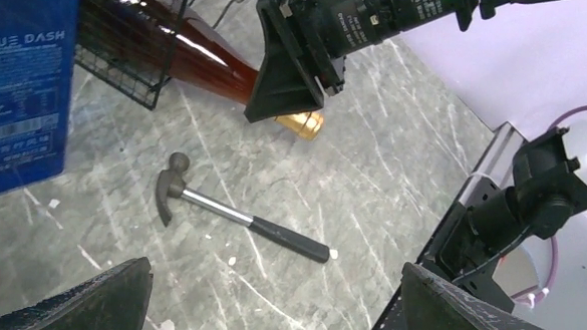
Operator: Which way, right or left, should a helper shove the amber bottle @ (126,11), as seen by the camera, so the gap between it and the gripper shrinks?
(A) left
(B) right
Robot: (B)
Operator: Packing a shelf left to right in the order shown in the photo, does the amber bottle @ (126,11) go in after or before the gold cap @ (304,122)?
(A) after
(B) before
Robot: (B)
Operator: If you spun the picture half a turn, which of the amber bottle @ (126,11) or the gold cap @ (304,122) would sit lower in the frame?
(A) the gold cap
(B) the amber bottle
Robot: (B)
